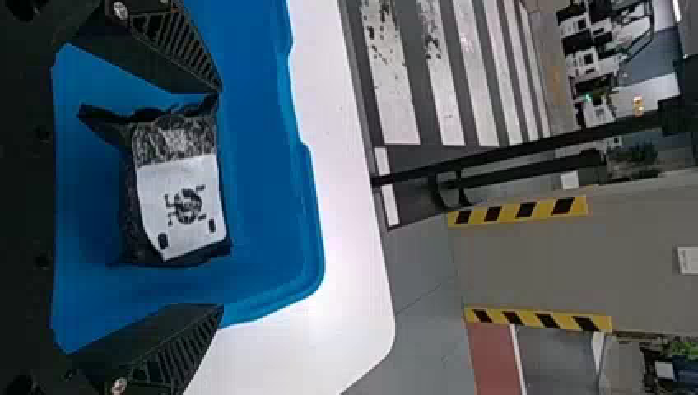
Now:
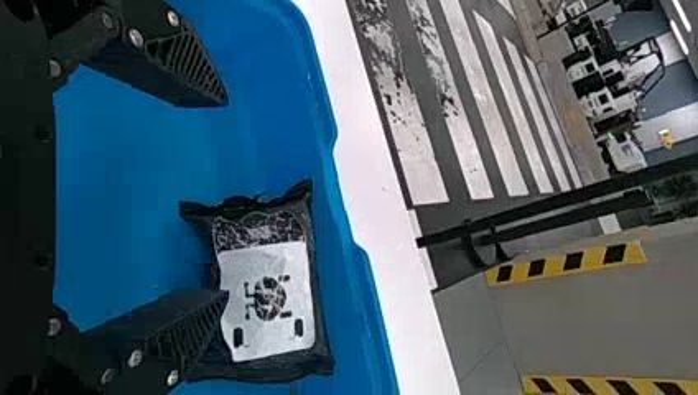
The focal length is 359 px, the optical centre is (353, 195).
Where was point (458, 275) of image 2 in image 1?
[420, 214]
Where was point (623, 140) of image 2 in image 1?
[598, 104]
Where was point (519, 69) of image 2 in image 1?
[511, 18]
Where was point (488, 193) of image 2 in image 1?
[459, 140]
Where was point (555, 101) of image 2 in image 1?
[541, 56]
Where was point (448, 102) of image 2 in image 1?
[433, 44]
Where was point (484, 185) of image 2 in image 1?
[457, 132]
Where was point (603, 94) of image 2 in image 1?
[589, 54]
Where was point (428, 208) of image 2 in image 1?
[399, 148]
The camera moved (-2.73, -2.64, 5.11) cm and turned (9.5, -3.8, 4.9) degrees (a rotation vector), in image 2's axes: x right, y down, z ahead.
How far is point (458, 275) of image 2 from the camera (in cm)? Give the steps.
In image 1: (420, 214)
Lens distortion: small
With the camera's turn undone = (420, 214) rotated by (-9.5, 3.8, -4.9) degrees = (451, 268)
Parallax in x = 451 - 458 = -7 px, too small to triangulate
Depth by eye ~ 198.1 cm
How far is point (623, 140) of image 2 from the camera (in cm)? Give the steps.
In image 1: (598, 104)
Lens distortion: small
With the camera's turn undone = (598, 104) rotated by (-9.5, 3.8, -4.9) degrees = (619, 141)
Parallax in x = 619 - 623 = -4 px, too small to triangulate
Depth by eye ~ 662.2 cm
